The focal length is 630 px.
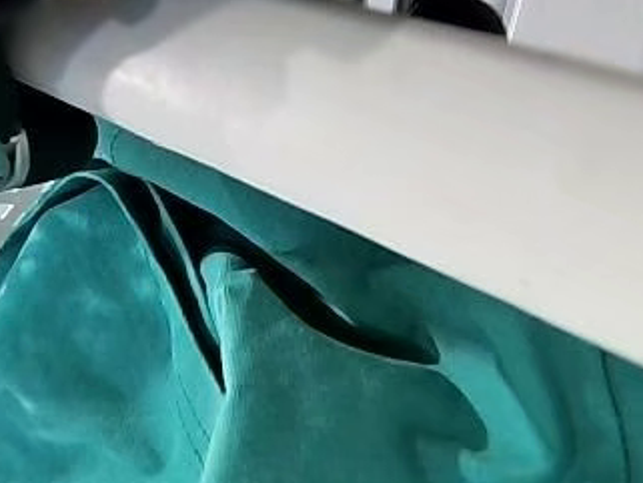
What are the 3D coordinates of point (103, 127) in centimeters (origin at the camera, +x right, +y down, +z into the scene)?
(-3.5, -1.8, 9.8)

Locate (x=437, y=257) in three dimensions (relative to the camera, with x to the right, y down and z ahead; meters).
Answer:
(0.012, 0.001, 0.067)

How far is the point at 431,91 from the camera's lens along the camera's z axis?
62 mm

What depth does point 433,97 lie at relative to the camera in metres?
0.061

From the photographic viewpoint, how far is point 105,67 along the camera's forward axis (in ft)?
0.255

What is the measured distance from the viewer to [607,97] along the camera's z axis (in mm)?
62

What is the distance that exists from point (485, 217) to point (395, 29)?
0.024 m

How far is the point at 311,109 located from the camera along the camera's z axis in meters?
0.064

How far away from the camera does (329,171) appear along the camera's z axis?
2.60 inches

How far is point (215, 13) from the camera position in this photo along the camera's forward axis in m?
0.075

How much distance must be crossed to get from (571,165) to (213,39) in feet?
0.134

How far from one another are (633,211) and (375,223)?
0.077 feet

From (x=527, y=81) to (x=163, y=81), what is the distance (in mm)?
41

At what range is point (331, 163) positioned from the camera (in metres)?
0.065

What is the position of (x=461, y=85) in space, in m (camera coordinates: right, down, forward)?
(0.013, -0.015, 0.062)

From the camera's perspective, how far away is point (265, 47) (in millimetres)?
69
